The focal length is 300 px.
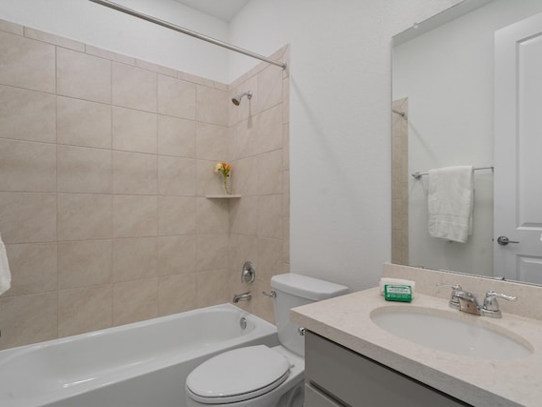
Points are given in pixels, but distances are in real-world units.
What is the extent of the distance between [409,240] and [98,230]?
1.82 meters

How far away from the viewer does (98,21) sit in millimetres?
1927

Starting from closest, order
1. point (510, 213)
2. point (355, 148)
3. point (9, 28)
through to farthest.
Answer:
point (510, 213) → point (355, 148) → point (9, 28)

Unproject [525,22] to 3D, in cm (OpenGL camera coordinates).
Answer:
(78, 56, -89)

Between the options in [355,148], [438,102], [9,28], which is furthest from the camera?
[9,28]

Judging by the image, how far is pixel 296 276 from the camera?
64.6 inches

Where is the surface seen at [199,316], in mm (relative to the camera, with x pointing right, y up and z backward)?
(-534, -852, -2239)

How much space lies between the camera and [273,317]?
1.96 metres

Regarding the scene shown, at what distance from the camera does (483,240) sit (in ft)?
3.23

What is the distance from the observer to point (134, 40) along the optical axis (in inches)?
80.8

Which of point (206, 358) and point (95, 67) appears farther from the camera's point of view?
point (95, 67)

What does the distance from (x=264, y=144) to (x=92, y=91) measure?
1.13 metres

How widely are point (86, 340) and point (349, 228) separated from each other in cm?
171

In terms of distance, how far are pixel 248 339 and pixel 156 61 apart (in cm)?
197

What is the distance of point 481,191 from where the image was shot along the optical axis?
990 mm

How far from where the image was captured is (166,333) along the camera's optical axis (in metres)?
2.09

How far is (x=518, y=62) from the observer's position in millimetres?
899

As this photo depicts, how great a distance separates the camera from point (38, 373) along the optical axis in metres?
1.67

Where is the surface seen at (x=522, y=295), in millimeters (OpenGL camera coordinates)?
(754, -274, -867)

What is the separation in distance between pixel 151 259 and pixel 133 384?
871mm

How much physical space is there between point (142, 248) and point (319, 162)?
1352 mm

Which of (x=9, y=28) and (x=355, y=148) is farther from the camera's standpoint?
(x=9, y=28)
